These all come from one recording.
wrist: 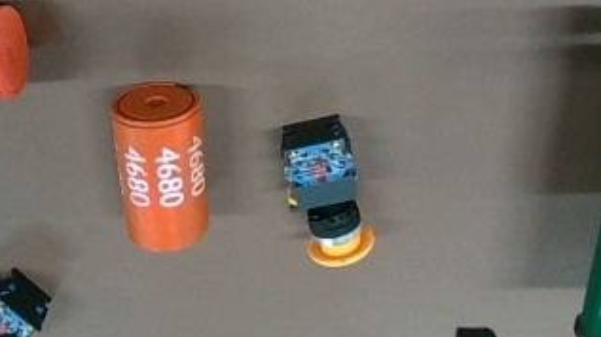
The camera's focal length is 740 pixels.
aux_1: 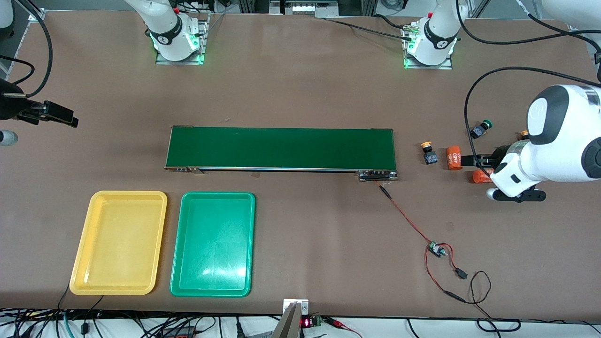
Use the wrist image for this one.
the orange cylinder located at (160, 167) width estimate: 4 cm
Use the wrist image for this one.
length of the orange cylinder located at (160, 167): 9 cm
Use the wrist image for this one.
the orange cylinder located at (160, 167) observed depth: 37 cm
